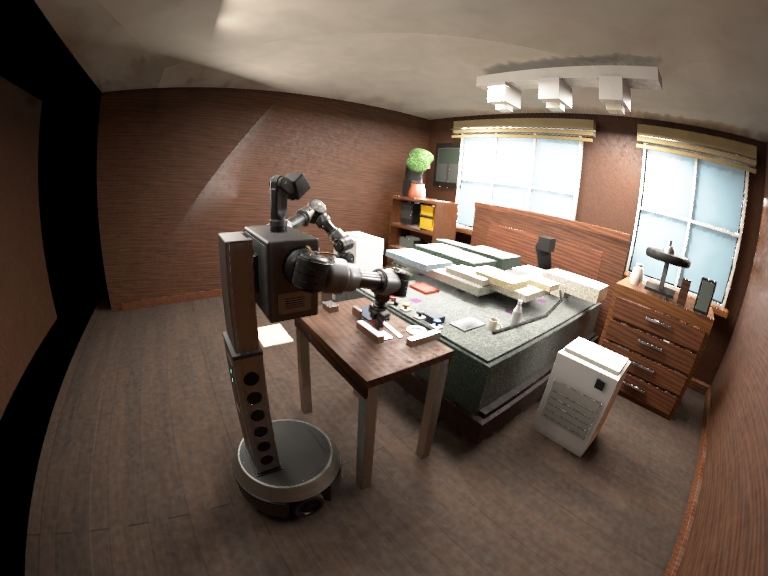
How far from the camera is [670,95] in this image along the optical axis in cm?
159.8

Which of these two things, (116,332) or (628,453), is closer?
(628,453)

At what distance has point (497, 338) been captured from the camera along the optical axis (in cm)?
200.2

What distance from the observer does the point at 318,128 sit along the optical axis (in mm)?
3982

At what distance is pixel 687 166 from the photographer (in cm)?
207.4

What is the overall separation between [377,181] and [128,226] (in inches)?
139.87

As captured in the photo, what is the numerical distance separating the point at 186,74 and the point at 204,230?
188.4cm

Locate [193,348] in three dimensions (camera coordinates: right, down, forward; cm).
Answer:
(-177.0, 56.2, 263.1)

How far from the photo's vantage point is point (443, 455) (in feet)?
5.801

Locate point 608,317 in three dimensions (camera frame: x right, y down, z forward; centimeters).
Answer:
(195.2, 25.7, 235.7)

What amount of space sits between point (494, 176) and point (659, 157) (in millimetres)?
2256

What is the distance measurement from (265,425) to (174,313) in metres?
2.869

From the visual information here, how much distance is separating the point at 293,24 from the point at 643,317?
11.425ft

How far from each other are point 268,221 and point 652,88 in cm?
429.2

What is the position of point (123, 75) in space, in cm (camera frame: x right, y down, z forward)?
(-255.9, -208.8, 196.8)

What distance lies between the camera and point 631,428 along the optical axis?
1861mm

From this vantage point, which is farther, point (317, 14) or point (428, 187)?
point (428, 187)

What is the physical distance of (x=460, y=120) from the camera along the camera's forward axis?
4480 mm

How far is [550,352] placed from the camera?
7.442ft

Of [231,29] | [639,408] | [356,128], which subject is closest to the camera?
[231,29]

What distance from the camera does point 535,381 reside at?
83.77 inches

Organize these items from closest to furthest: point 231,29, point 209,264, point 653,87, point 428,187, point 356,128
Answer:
point 653,87
point 231,29
point 209,264
point 356,128
point 428,187
